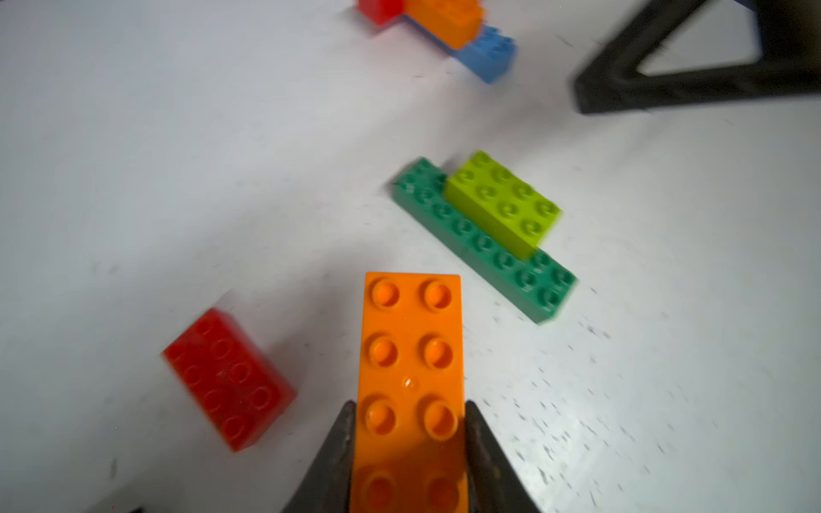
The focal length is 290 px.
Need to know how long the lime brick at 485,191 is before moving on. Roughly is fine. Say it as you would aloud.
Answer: six centimetres
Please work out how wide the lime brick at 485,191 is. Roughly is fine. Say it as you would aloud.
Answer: four centimetres
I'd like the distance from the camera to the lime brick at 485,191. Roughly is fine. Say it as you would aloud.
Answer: seventeen centimetres
